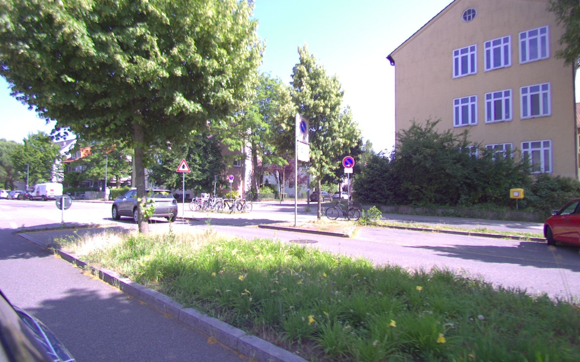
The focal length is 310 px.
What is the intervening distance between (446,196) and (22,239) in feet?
62.8

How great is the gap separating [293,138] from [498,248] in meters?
7.86

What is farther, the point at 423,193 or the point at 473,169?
the point at 423,193

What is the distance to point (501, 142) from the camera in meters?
20.9

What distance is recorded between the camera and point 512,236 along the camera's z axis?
11.1 meters

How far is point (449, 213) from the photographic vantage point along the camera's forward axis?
17.0 metres

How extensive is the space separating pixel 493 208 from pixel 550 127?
8.14 meters

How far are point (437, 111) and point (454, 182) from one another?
904 centimetres

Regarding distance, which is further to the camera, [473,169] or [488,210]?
[473,169]

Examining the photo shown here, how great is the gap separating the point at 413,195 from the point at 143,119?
15.5 m

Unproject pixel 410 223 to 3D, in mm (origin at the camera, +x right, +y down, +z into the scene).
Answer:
(5925, 2021, 15211)

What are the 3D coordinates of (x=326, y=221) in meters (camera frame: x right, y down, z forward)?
(1.85, 2.03, 15.85)

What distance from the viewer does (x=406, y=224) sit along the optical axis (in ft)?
46.4

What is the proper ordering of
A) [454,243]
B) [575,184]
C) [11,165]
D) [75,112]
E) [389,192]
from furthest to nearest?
[11,165] > [389,192] > [575,184] > [454,243] > [75,112]

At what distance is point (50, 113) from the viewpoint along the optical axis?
24.1 ft

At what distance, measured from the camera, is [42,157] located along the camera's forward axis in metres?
55.7

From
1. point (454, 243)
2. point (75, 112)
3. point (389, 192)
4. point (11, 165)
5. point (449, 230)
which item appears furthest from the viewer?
point (11, 165)

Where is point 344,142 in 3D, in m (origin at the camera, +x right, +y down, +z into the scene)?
(2.25, -1.55, 12.81)

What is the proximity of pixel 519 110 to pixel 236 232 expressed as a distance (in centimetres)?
2014

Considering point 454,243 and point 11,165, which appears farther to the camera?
point 11,165

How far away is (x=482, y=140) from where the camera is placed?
21676 millimetres

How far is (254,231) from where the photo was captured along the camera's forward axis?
12.7 metres

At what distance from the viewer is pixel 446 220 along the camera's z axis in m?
16.3
